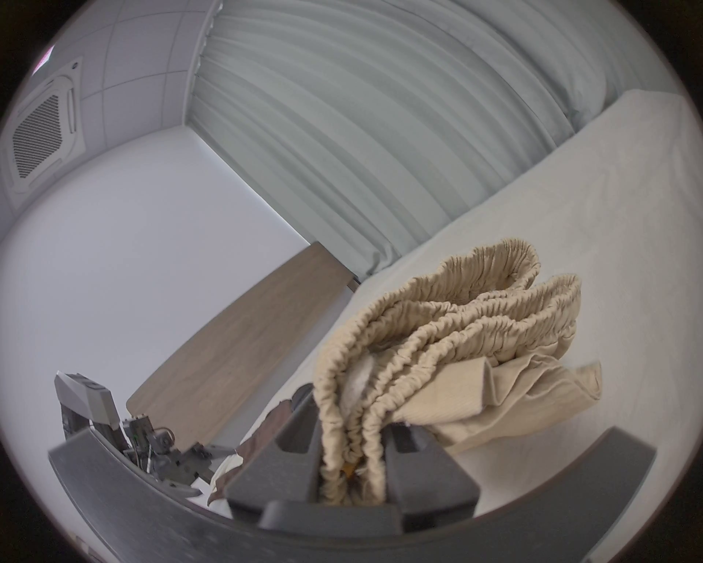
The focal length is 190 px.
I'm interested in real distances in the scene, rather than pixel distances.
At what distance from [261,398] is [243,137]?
170.8 cm

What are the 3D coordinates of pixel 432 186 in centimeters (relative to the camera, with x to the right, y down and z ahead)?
(39.6, -46.3, 82.2)

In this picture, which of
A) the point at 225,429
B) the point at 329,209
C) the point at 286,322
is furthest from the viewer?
the point at 329,209

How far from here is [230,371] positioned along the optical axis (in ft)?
2.455

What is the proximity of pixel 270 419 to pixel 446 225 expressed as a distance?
3.622 feet

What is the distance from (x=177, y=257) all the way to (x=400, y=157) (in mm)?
1333

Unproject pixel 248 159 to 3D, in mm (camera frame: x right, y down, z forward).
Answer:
(-766, -919, 1175)

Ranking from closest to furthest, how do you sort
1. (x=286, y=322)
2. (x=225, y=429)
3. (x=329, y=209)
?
(x=225, y=429) → (x=286, y=322) → (x=329, y=209)

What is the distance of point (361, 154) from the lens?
860mm

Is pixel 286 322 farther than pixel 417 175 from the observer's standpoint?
Yes

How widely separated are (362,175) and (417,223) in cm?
39.7

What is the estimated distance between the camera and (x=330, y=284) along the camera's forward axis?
49.61 inches

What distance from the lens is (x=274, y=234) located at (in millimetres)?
1289

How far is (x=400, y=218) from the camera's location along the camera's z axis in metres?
1.011

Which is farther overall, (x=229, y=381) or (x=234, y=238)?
(x=234, y=238)

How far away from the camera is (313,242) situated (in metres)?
1.357

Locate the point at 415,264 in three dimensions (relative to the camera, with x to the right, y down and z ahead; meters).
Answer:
(0.282, -0.076, 0.802)

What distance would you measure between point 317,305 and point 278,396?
0.572 meters

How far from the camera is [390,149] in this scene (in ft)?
2.630

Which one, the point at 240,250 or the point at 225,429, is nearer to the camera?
the point at 225,429

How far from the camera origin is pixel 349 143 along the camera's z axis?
2.785 ft

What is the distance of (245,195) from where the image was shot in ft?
4.257

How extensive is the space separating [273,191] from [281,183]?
0.305 feet
